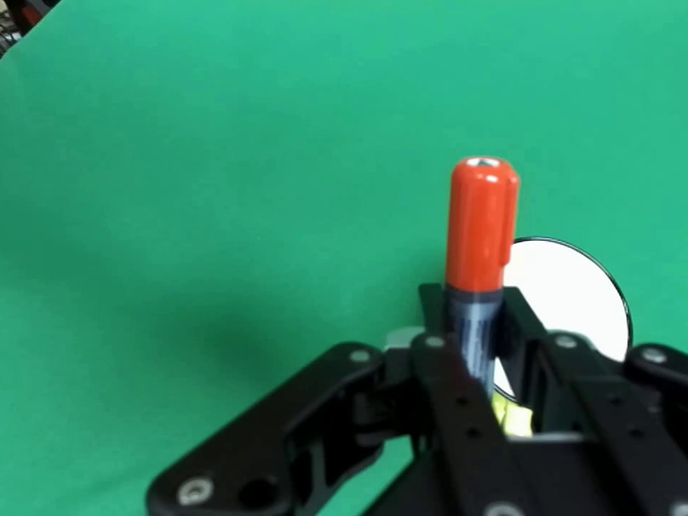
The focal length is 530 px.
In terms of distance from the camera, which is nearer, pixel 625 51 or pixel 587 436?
pixel 587 436

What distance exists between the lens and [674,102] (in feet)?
1.391

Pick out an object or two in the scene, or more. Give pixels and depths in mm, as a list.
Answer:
- marker [483, 223]: 144 mm

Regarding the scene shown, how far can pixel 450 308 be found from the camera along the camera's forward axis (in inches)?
6.14

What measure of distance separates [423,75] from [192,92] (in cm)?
17.6

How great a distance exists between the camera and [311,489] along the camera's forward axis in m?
0.103

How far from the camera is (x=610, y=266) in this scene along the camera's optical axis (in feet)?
1.232

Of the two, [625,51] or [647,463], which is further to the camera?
[625,51]

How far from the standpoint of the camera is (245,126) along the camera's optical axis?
1.276ft

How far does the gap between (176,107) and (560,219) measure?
293 mm

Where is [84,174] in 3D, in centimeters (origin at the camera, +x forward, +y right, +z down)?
(36.9, -17.4, -5.7)

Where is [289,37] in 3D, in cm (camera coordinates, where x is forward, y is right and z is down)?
(41.6, -4.2, -17.3)

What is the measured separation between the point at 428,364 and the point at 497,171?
59 millimetres

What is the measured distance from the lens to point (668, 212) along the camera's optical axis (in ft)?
1.288

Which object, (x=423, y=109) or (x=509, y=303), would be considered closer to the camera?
(x=509, y=303)

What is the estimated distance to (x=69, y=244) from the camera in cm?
35.3

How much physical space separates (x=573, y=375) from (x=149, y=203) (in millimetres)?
319

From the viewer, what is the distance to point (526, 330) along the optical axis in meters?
0.135
